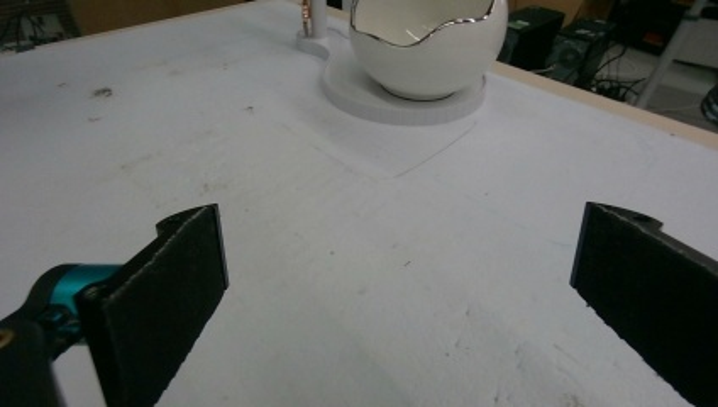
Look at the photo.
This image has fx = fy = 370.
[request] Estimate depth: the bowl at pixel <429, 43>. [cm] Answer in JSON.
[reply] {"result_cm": 27.1}
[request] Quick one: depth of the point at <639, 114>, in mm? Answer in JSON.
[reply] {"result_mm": 350}
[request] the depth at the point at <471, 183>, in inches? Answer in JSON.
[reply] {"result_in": 10.6}
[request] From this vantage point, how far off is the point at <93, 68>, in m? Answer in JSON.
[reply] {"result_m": 0.409}
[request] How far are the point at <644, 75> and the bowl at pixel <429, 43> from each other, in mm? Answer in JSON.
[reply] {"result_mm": 2279}
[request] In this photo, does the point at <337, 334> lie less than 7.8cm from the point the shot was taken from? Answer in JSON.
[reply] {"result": false}
